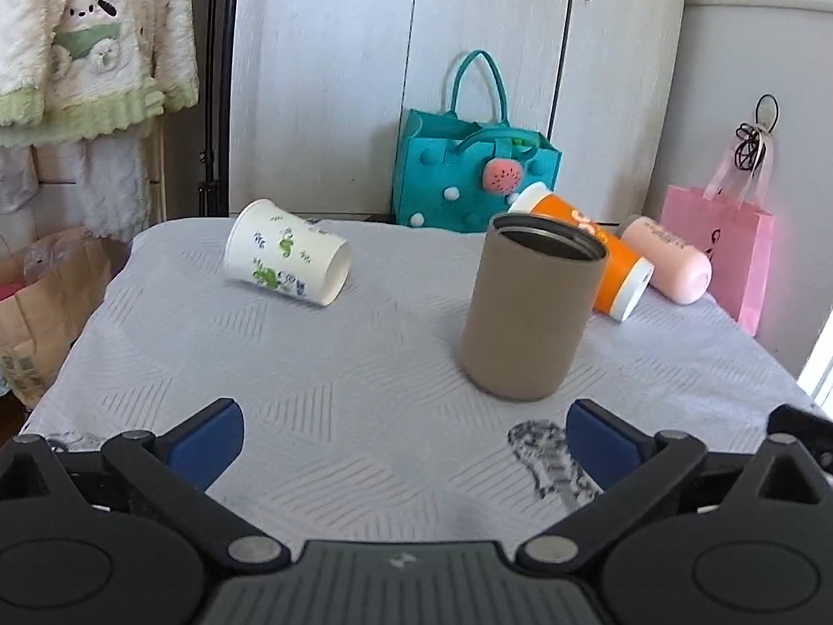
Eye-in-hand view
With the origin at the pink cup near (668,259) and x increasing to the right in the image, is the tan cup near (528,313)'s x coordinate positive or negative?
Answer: negative
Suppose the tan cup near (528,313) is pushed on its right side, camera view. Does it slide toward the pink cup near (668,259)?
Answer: no
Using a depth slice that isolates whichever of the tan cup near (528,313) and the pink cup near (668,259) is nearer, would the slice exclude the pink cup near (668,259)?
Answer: yes
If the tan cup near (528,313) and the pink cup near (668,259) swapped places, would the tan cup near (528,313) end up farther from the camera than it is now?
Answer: yes
